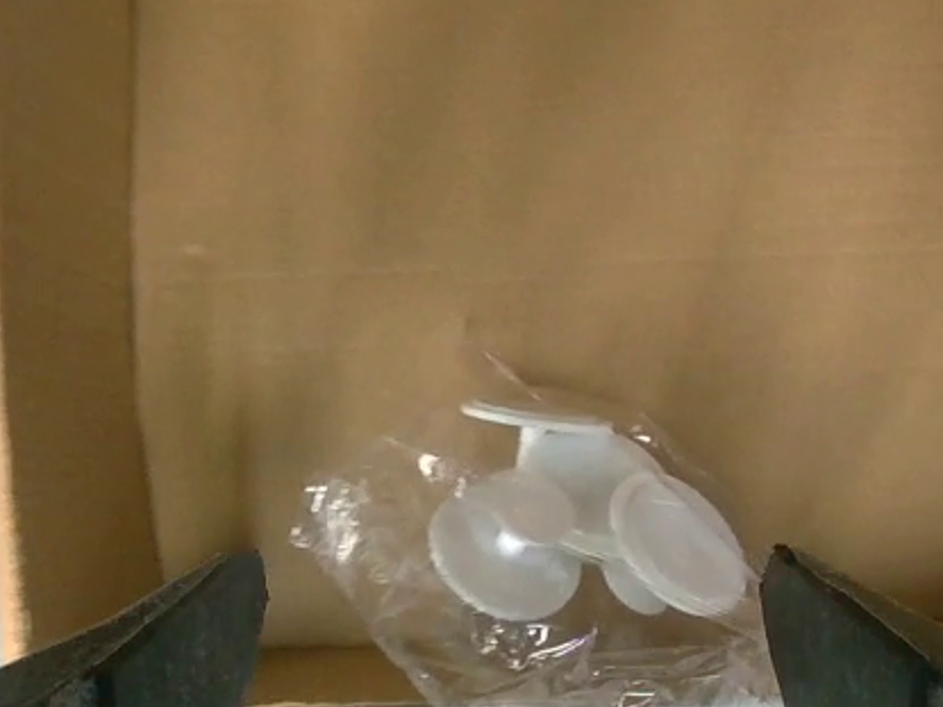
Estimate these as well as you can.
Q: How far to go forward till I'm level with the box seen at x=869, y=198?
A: 12.1cm
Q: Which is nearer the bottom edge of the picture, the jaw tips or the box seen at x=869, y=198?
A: The jaw tips
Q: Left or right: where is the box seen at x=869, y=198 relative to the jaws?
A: Right
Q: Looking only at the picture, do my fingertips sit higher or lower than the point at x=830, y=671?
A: Higher
